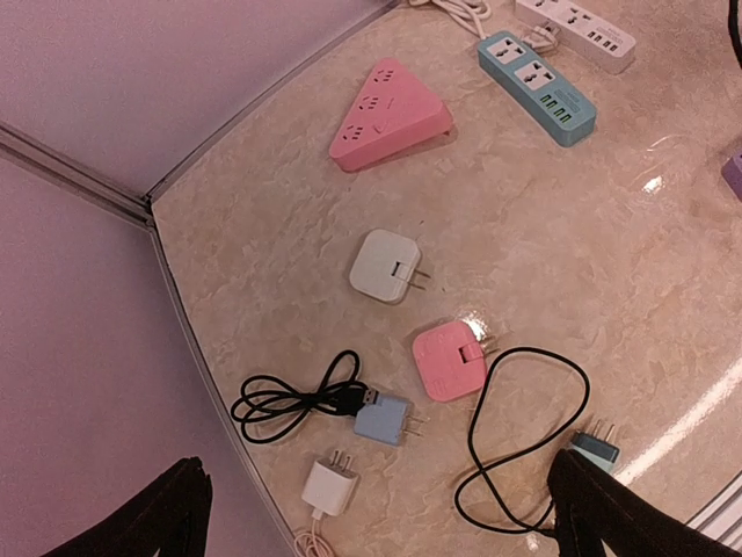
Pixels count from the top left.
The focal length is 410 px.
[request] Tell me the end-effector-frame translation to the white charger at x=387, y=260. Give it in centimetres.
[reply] 1.5 to the right, 7.0 down, 29.9 forward
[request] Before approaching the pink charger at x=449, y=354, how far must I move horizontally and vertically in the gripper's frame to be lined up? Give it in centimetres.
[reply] 6.7 to the right, 12.7 down
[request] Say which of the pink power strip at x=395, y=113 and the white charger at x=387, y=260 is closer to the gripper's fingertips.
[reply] white charger
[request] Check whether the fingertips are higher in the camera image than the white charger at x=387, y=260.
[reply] no
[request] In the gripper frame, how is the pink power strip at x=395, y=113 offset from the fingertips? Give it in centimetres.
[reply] 2.5 to the right, 6.5 up, 37.7 forward
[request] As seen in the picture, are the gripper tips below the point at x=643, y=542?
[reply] no
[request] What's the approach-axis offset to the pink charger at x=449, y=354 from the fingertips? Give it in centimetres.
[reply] 22.4
